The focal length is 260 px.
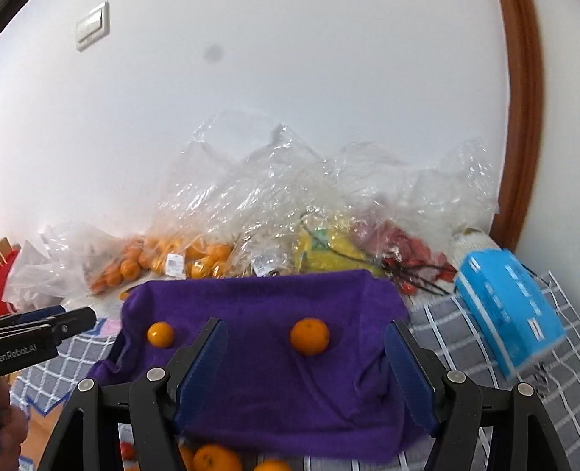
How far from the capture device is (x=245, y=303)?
0.34 metres

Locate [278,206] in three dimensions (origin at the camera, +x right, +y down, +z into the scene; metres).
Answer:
(-0.017, -0.042, 0.378)

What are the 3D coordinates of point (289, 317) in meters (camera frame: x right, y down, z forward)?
(-0.001, 0.100, 0.311)

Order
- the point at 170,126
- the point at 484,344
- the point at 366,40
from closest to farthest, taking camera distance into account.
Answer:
the point at 484,344
the point at 366,40
the point at 170,126

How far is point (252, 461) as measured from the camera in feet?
0.55

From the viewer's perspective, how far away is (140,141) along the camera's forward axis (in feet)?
1.31

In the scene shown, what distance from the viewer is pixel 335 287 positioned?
0.32m

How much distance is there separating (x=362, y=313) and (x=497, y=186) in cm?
42.7

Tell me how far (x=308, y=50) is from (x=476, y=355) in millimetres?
465

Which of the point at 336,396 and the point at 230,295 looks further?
the point at 230,295

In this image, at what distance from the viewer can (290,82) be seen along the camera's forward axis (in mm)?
357

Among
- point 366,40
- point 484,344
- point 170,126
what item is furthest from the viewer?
point 170,126

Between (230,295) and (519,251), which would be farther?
(519,251)

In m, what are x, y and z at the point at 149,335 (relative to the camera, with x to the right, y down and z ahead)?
(-0.179, 0.121, 0.278)

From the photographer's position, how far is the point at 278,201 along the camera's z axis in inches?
14.80

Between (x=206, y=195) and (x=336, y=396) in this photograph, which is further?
(x=206, y=195)

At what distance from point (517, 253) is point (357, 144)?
42.8cm

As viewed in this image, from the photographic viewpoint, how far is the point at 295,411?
8.20 inches

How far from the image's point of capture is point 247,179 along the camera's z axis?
39.3cm

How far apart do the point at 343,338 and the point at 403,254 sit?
15.0cm

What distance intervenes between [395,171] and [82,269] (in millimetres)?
548

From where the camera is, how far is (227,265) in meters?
0.38

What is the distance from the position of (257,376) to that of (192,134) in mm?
378
